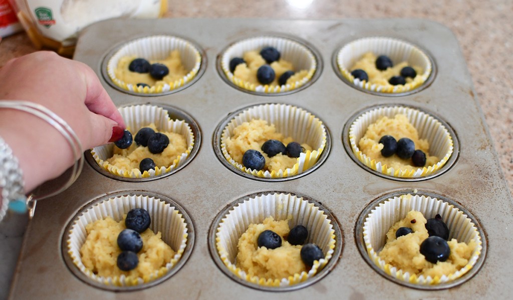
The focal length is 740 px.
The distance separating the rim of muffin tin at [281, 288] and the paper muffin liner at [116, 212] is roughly 108mm.
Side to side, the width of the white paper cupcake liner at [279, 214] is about 67mm.
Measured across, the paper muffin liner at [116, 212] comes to 68mm.
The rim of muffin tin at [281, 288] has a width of 71mm.
